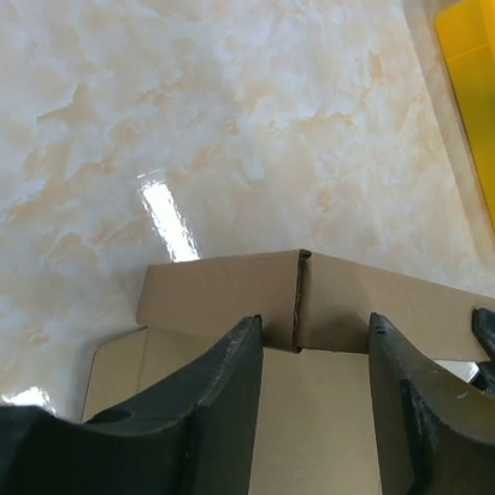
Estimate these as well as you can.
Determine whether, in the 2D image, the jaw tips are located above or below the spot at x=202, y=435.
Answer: above
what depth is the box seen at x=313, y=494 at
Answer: 12.1 inches
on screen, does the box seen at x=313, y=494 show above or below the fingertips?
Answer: below
